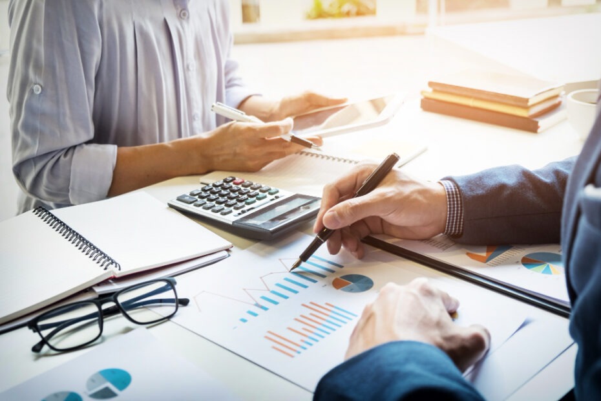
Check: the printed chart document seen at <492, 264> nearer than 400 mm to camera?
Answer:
no
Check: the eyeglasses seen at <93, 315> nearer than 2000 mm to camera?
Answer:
yes
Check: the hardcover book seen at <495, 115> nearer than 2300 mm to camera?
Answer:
yes
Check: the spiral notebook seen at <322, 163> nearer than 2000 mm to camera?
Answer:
yes
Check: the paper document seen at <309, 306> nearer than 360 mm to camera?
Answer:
no
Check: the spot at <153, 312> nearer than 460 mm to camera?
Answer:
no
